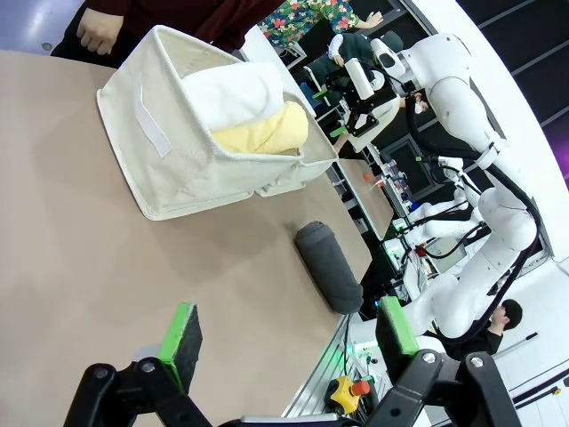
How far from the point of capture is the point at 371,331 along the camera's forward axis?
0.966 meters

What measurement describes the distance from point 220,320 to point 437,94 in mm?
535

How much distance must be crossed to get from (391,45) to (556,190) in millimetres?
2809

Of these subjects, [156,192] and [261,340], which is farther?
[261,340]

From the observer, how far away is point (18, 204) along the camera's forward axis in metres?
0.232

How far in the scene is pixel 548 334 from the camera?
91.47 inches

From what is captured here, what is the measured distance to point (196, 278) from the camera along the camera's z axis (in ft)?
1.308

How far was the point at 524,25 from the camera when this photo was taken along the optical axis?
105.44 inches

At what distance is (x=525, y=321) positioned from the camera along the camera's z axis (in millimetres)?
2720

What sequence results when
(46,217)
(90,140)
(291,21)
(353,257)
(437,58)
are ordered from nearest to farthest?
(46,217)
(90,140)
(437,58)
(353,257)
(291,21)

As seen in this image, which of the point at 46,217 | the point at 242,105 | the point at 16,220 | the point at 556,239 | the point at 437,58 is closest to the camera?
the point at 16,220

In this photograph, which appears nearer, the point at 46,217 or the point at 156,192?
the point at 46,217

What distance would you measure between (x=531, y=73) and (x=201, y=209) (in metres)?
4.318

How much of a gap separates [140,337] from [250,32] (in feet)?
5.127

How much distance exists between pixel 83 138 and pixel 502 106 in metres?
4.219

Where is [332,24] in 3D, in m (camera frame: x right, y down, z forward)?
(0.285, -1.132, 1.638)

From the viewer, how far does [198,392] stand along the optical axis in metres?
0.309

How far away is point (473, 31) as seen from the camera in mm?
3053

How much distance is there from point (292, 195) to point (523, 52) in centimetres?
406.7

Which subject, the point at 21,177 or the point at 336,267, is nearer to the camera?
the point at 21,177

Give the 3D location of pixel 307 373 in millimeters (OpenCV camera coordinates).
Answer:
(38, 252, 485)

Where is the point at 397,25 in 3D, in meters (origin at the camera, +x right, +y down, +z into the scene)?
(1.518, -2.576, 3.590)

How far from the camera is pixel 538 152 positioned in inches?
118.79
